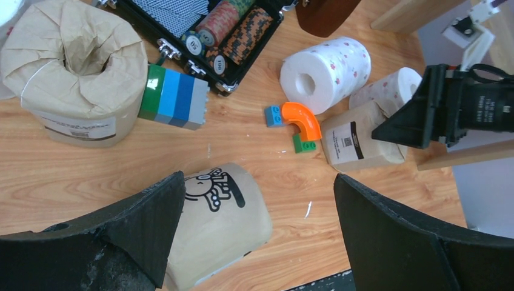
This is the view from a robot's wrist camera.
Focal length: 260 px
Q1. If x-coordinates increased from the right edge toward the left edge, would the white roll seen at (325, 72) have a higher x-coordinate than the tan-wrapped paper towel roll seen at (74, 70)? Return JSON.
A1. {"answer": "no"}

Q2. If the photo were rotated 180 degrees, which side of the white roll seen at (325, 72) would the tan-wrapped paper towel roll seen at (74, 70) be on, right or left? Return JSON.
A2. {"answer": "right"}

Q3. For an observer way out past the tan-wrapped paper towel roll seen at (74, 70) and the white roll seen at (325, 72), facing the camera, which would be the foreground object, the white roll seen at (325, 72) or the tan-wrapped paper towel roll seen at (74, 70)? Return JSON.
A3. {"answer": "the white roll"}

